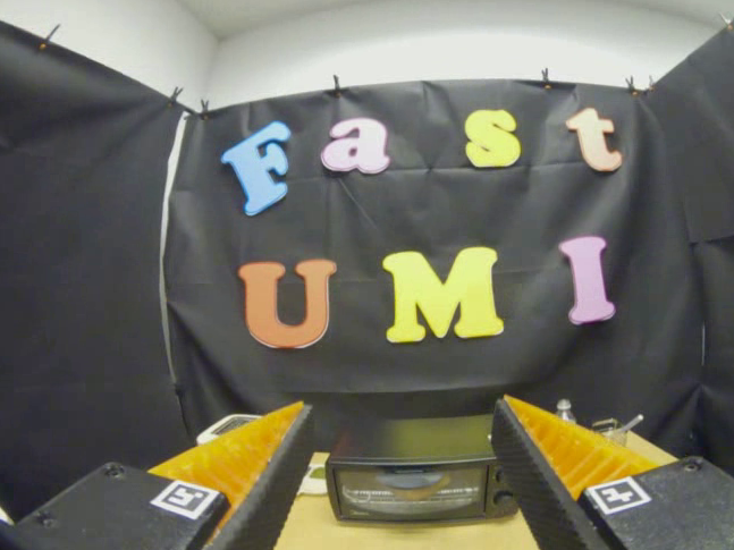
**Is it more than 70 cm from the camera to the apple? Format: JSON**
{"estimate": null}

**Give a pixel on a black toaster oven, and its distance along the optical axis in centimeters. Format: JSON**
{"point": [413, 472], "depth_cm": 50.5}

